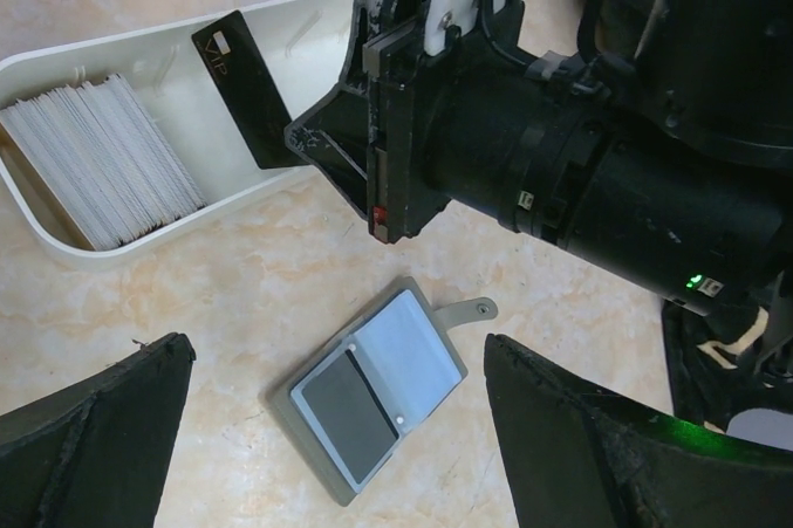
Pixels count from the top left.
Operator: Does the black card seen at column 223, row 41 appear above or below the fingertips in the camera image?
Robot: above
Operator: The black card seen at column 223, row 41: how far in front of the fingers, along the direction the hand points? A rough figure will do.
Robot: around 17 centimeters
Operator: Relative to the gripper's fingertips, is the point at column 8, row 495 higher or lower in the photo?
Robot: lower
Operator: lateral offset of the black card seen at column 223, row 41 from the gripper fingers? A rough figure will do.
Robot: left 6 centimeters
